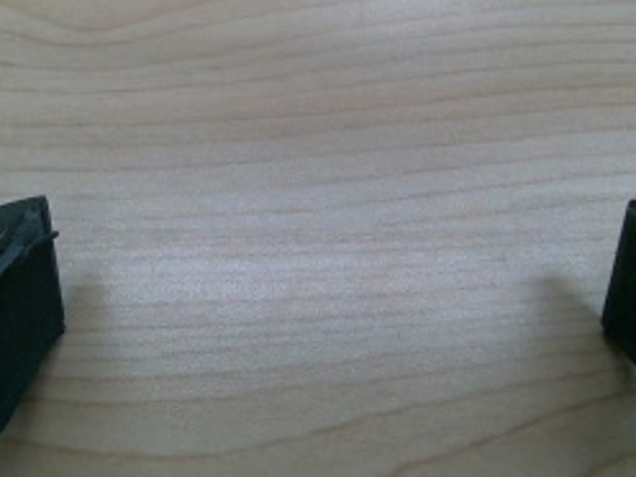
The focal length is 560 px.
Q: is the camera less than 3 inches away from the surface at (462, 368)
(Y/N)
A: N
Q: Depth to the surface at (134, 201), please.
A: 5.4 inches
Q: Need depth of the surface at (344, 101) from the camera.
A: 5.9 inches
Q: what is distance between the surface at (167, 167) and the surface at (557, 265)
A: 3.9 inches
Q: For this image, determine the depth of the surface at (557, 265).
A: 5.4 inches
Q: Compute the depth of the surface at (419, 162) in camera coordinates.
A: 5.7 inches
Q: what is distance of the surface at (47, 32) to the camera
A: 6.1 inches
Q: Distance of the surface at (167, 167) from the lens?
A: 5.5 inches
